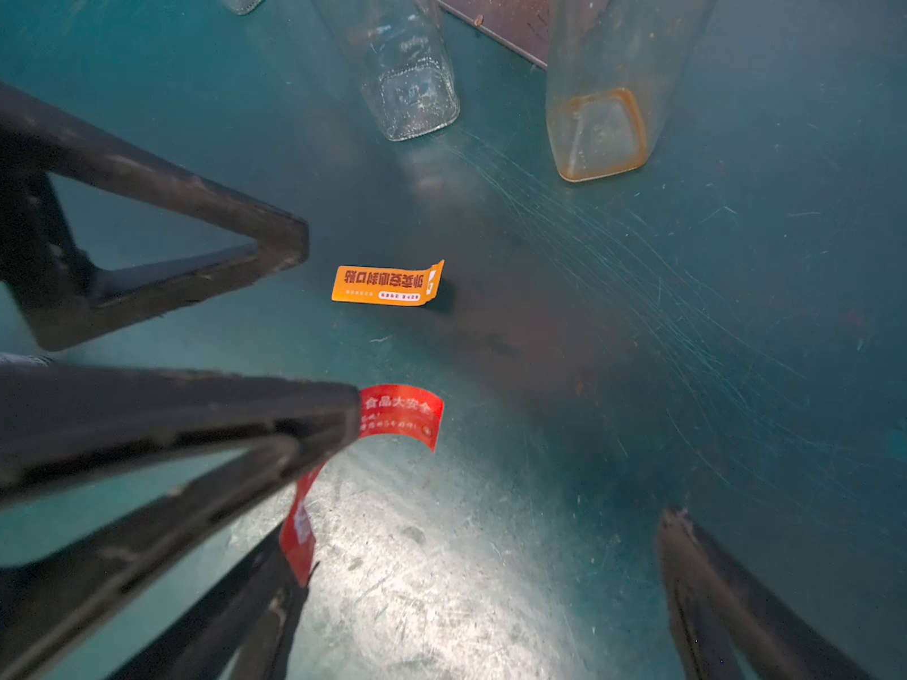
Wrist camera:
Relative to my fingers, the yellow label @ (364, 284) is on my left.
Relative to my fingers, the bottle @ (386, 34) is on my left.
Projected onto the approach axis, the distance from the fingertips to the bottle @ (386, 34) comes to 6.7 in.
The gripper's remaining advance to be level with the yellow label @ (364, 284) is 6.1 in.
